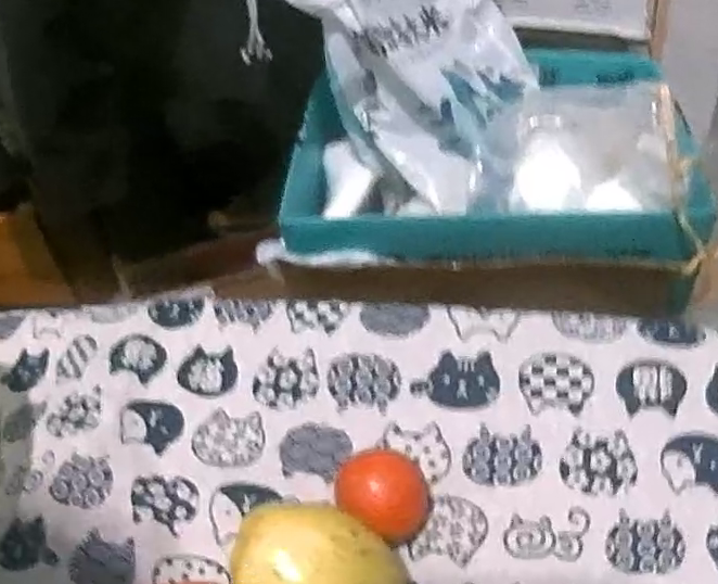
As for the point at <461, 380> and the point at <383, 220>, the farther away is the point at <383, 220>.
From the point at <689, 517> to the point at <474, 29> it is 0.488 meters.
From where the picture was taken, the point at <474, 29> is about 0.609 meters away.
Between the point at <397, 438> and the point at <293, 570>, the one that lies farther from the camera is the point at <397, 438>.
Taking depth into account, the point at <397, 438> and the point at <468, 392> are 0.046 meters apart.
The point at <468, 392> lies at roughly 0.361 meters from the camera.
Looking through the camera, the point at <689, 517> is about 0.296 meters away.
